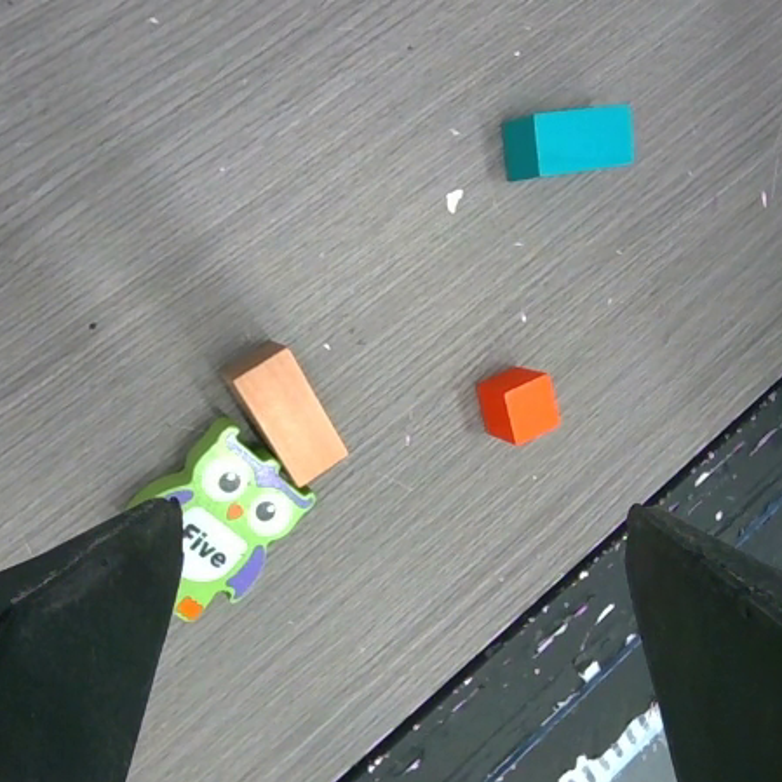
Question: From which side of the photo should a sideways-moving cover start so that the green owl stays visible longer than the teal block located at [565, 140], right or left?
Answer: right

Question: From the camera's view, which of left or right makes the statement 'the teal block located at [565, 140] lies to the ___ of the green owl' untrue?
Answer: left

Question: Treated as a south-up map, would the orange brick located at [514, 392] lie to the south of the teal block located at [565, 140]?
Answer: no

